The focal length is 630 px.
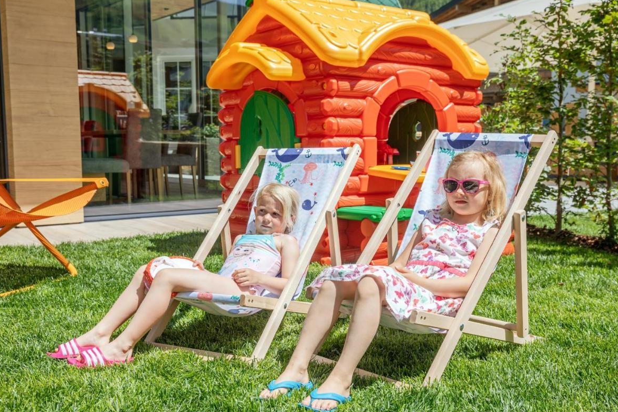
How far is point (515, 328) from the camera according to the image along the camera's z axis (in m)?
3.28

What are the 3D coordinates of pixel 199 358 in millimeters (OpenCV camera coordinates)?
(-534, 744, 3054)

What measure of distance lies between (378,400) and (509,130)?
5124 millimetres

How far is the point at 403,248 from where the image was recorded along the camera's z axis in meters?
3.43

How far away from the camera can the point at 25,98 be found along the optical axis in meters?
7.68

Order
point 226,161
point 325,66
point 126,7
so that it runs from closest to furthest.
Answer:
point 325,66
point 226,161
point 126,7

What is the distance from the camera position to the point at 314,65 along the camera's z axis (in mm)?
5254

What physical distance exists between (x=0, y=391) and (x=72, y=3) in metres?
6.49

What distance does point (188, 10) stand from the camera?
952cm

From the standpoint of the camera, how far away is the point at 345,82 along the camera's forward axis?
521cm

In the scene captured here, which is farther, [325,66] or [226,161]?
[226,161]

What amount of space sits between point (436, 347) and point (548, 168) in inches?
151

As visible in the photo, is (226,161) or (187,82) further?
(187,82)

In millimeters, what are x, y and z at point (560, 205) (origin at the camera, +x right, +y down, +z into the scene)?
(2694, -5, 6762)

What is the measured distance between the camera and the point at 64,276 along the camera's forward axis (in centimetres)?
489

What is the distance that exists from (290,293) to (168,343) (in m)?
0.80

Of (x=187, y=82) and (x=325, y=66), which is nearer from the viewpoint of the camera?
(x=325, y=66)

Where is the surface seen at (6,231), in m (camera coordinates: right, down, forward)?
(-2.41, 0.20, 5.00)

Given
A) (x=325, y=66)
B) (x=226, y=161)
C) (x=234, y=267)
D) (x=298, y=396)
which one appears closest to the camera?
(x=298, y=396)

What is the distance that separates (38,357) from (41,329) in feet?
1.60

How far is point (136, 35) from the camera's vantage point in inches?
353

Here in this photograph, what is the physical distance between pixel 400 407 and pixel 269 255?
1213mm

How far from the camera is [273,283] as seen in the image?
3.24 meters
